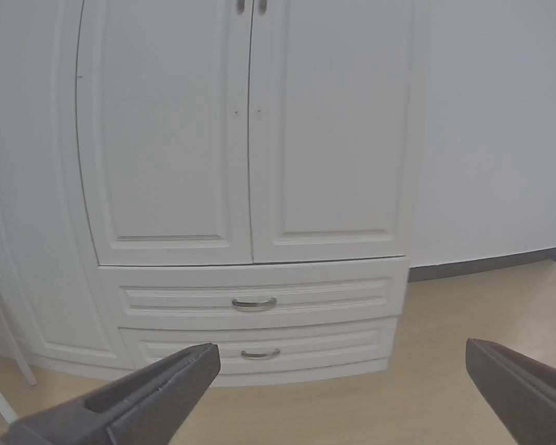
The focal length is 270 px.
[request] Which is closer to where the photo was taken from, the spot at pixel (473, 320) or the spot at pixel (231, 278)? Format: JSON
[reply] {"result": "spot at pixel (231, 278)"}
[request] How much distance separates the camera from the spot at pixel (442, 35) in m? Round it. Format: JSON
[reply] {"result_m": 0.88}
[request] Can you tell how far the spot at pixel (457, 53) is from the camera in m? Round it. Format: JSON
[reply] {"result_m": 0.90}
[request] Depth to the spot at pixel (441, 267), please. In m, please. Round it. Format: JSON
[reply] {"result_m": 1.28}
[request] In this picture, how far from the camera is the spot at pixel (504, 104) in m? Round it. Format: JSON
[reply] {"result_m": 0.97}
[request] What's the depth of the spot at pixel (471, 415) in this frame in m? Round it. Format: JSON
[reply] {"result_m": 0.55}
